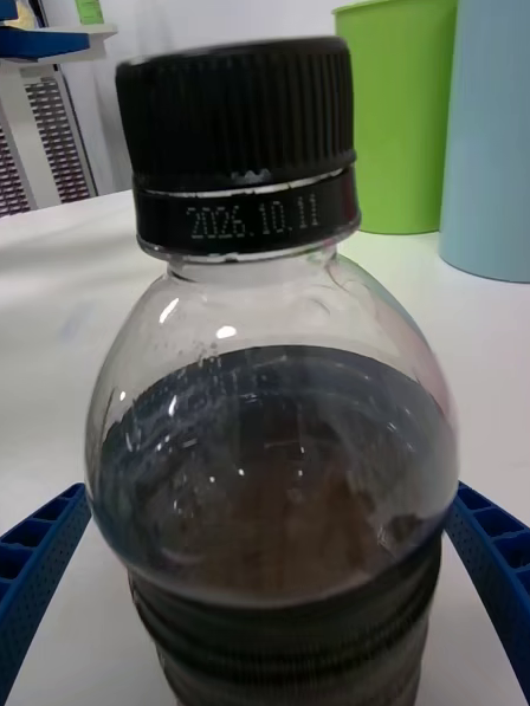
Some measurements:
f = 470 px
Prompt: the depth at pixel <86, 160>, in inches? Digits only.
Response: 119.4

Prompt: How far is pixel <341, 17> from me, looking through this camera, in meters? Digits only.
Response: 0.461

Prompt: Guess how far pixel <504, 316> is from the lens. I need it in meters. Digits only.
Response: 0.360

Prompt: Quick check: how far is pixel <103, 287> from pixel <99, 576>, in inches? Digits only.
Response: 13.7

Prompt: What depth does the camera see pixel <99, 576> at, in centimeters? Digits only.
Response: 20.1

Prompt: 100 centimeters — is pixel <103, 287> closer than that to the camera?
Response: yep

